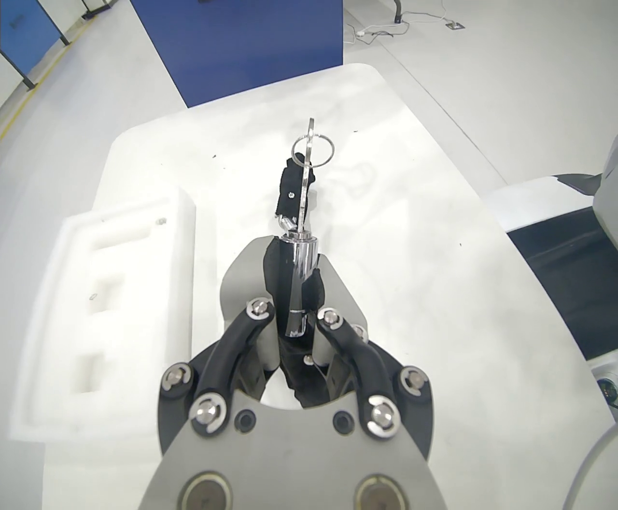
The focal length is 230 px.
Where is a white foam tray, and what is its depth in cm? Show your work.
Location: (110, 321)
Opposite edges: (91, 438), (132, 204)
Size in pixels = √((132 - 91)² + (438 - 204)²) = 238 px
Physical size ≈ 29.2 cm
Depth = focal length × physical size / size in pixels = 230 × 29.2 / 238 = 28.2 cm
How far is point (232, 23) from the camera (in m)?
0.432
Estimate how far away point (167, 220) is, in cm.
31.4
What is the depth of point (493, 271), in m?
0.251
